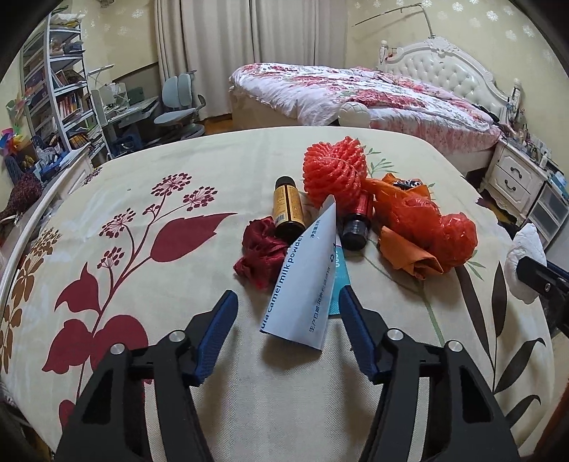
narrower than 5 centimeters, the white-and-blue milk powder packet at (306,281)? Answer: yep
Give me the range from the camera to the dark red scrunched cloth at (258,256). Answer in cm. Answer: 14.2 centimeters from the camera.
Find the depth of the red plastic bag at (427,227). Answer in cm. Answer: 12.5 centimeters, roughly.
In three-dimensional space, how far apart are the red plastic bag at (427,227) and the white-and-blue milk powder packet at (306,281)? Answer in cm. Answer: My estimate is 9.1 centimeters.
